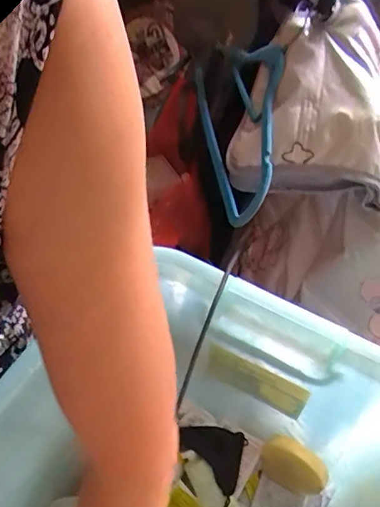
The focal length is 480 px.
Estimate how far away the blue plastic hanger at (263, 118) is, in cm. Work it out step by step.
Edge pixels: (239, 49), (239, 228)
Real span: about 22.6 cm
Span in the image = 228 - 49 = 179 px
Depth = focal length * real span / span in the image = 480 * 22.6 / 179 = 60.6 cm
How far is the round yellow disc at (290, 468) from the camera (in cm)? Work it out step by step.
Edge pixels: (263, 446), (325, 486)
Real span: about 10.0 cm
Span in the image = sqrt((325 - 263)^2 + (486 - 446)^2) = 74 px
Depth = focal length * real span / span in the image = 480 * 10.0 / 74 = 64.9 cm
